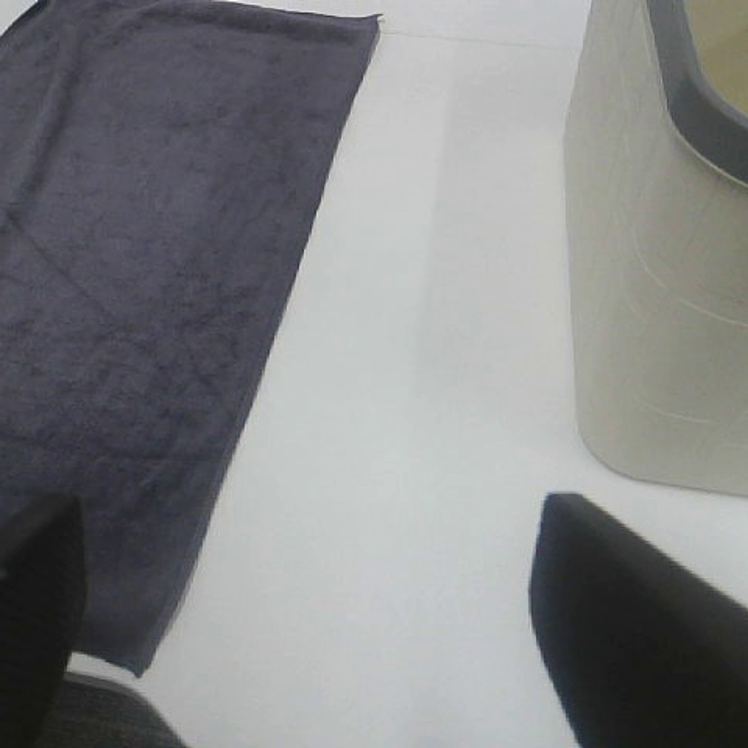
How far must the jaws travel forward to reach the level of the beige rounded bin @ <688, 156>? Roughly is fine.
169 millimeters
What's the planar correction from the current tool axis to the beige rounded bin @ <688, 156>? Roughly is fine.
right: 132 millimeters / up: 37 millimeters
